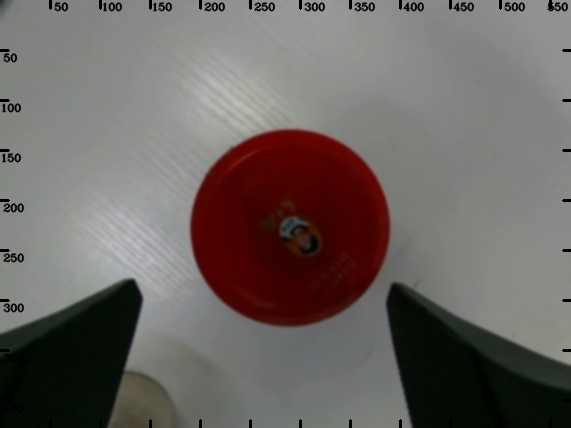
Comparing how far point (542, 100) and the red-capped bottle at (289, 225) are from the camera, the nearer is the red-capped bottle at (289, 225).
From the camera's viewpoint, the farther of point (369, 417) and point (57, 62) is point (369, 417).
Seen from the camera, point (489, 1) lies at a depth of 260 mm.
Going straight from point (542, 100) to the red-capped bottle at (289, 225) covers 215 mm.
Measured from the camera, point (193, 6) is 253 mm away.
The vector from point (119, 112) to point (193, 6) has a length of 74 mm.
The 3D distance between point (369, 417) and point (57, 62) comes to 301 mm.
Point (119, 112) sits 259 mm from the camera.
